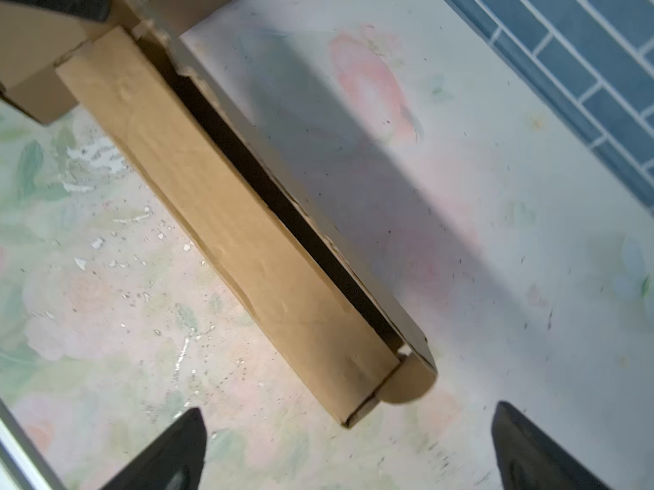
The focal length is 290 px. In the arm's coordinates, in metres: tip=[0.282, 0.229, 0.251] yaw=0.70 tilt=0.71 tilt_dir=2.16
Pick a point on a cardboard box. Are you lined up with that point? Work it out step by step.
Cardboard box: pixel (347, 336)
Spot straight below the gripper: (327, 381)
Error right in the picture ≈ 0.010 m
Error up in the picture ≈ 0.023 m
Picture right, in the arm's axes = (cos(yaw), sin(yaw)) = (cos(0.70), sin(0.70)) = (0.765, 0.644)
Picture up, in the arm's axes = (-sin(yaw), cos(yaw)) = (-0.644, 0.765)
Move = error right × picture right + error up × picture up = 0.010 × (0.765, 0.644) + 0.023 × (-0.644, 0.765) = (-0.007, 0.024) m
New position = tip + move = (0.282, 0.229) + (-0.007, 0.024) = (0.275, 0.253) m
Distance to move = √((-0.007)² + 0.024²) = 0.025 m
Lined up (within 0.02 m)? 0.025 ≥ 0.02, so no
